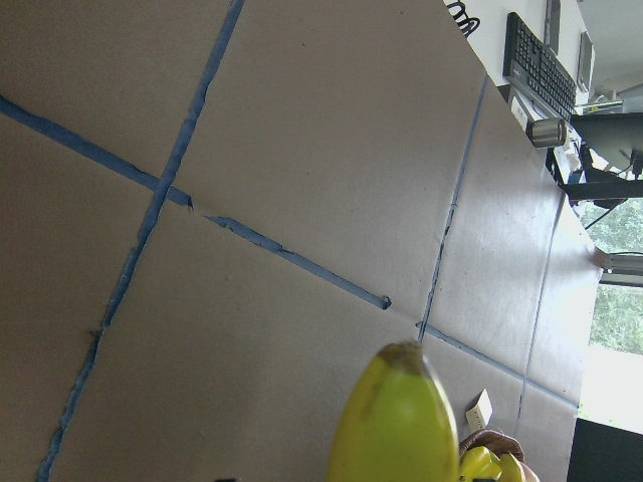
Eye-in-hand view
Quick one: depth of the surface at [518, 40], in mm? 994 millimeters.
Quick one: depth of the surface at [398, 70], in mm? 539 millimeters.
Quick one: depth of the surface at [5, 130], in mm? 268 millimeters.
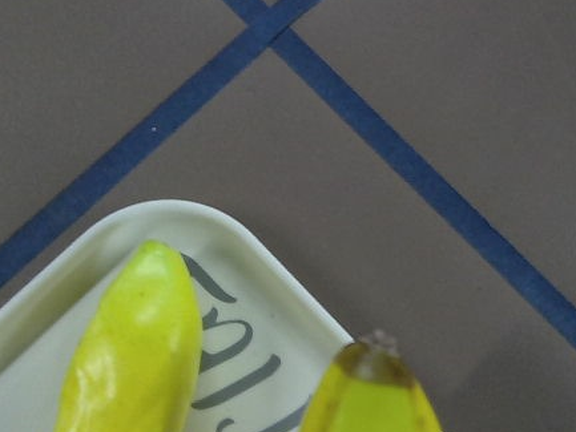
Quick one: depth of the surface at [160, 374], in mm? 166 millimeters.
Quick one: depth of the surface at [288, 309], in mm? 189 millimeters.
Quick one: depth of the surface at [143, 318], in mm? 168 millimeters.
